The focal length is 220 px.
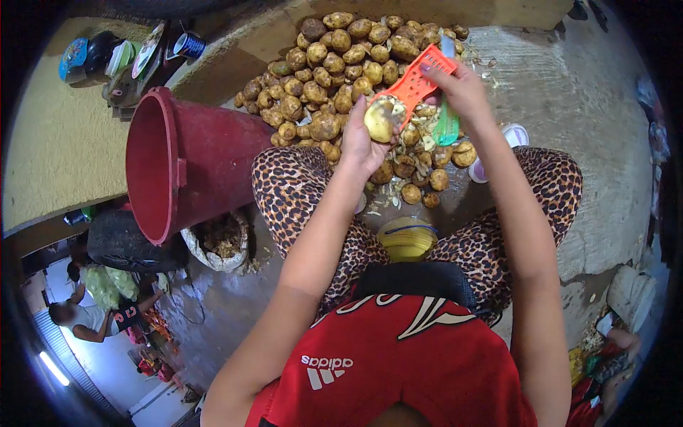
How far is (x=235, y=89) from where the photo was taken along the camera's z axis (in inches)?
31.44

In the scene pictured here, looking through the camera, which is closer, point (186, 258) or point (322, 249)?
point (322, 249)

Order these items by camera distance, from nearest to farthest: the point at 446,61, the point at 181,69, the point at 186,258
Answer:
the point at 446,61, the point at 181,69, the point at 186,258

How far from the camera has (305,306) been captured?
0.30m

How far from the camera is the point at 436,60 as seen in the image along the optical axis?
21.5 cm

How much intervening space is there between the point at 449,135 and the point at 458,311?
0.714ft

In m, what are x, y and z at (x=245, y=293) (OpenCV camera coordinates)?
(-0.540, 0.466, 1.118)

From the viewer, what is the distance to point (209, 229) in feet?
3.07

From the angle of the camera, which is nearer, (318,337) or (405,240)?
(318,337)

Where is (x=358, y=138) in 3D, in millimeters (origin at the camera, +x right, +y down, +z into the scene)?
(26, -104, 299)

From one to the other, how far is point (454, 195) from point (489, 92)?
39.0 centimetres

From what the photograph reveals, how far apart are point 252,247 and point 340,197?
819mm

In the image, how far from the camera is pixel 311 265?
31.7cm

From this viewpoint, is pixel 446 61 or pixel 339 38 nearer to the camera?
pixel 446 61

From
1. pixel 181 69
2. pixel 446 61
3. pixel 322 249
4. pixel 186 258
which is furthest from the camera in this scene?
pixel 186 258

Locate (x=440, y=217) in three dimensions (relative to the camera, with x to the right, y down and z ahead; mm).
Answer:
(348, 20, 712)

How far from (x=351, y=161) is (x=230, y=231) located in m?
0.78

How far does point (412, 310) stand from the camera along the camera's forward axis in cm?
23.0

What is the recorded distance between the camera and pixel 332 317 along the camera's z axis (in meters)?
0.25

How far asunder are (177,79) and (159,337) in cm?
289.7

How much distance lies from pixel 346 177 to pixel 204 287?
1413 mm

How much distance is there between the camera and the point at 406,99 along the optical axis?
0.838 ft

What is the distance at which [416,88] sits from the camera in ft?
0.81
